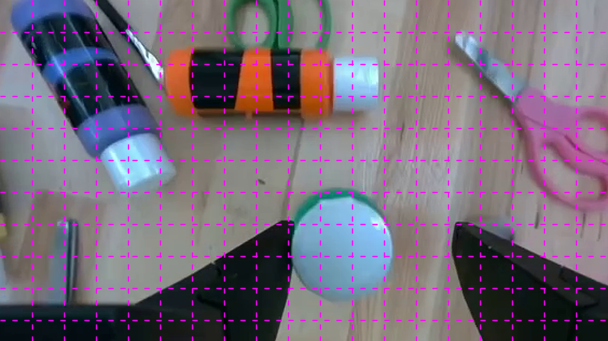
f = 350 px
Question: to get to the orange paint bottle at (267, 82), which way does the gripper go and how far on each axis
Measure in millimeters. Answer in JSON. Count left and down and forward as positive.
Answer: {"left_mm": 46, "down_mm": -40, "forward_mm": 72}

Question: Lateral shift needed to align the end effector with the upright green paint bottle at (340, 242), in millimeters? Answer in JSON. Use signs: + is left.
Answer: {"left_mm": 11}

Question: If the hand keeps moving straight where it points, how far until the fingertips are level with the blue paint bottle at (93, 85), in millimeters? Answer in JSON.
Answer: {"estimate_mm": 67}

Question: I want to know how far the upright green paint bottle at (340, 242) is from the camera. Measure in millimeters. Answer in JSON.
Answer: {"estimate_mm": 95}

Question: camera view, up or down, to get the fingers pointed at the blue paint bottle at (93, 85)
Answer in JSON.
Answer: {"estimate": "up"}

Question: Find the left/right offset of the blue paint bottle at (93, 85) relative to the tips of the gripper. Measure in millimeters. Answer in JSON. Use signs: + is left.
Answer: {"left_mm": 124}

